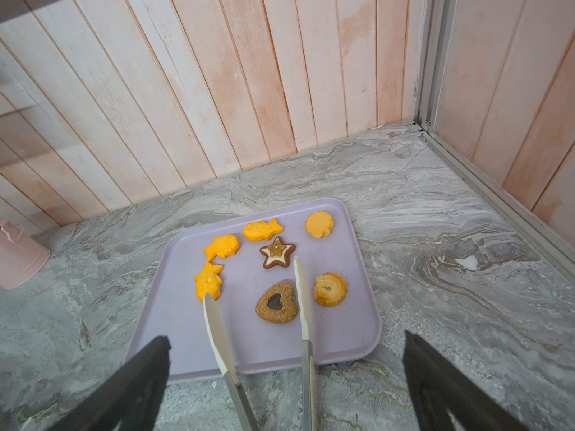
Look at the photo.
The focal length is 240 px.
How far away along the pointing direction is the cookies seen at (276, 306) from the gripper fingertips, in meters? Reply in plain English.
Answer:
Only counting the approach direction, the cookies seen at (276, 306) is forward of the fingertip plane by 0.161 meters.
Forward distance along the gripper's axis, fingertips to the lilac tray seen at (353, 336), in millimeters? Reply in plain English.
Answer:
The along-axis distance from the fingertips to the lilac tray seen at (353, 336) works out to 116 millimeters.
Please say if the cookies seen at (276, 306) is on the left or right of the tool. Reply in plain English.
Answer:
From the hand's current position, the cookies seen at (276, 306) is to the left.
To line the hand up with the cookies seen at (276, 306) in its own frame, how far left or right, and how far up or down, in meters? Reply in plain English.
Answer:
The alignment correction needed for the cookies seen at (276, 306) in gripper coordinates is 0.022 meters left and 0.146 meters down.
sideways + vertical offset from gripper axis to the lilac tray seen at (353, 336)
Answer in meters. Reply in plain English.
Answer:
In the gripper's frame, pointing the fingers straight at the lilac tray seen at (353, 336) calls for a shift of 0.065 meters right and 0.141 meters down.
